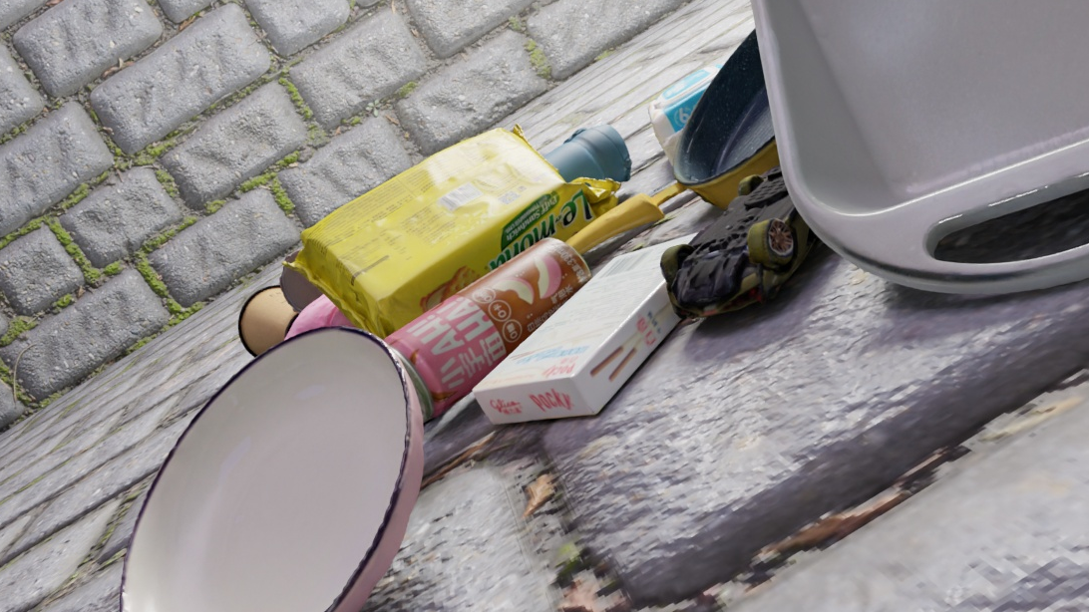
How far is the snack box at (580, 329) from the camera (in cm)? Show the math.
Endpoints: (491, 423), (692, 235)
True span ≈ 16.0 cm
Span in the image = √((692 - 491)² + (423 - 235)²) = 275 px
Focal length ≈ 920 px
Depth = focal length · true span / span in the image = 920 · 16.0 / 275 = 53.5 cm
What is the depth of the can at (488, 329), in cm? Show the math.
Endpoints: (411, 377), (588, 264)
True span ≈ 13.4 cm
Span in the image = √((588 - 411)² + (377 - 264)²) = 210 px
Depth = focal length · true span / span in the image = 920 · 13.4 / 210 = 58.7 cm
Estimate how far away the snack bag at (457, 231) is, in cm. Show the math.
Endpoints: (322, 294), (620, 135)
True span ≈ 27.4 cm
Span in the image = √((620 - 322)² + (294 - 135)²) = 338 px
Depth = focal length · true span / span in the image = 920 · 27.4 / 338 = 74.6 cm
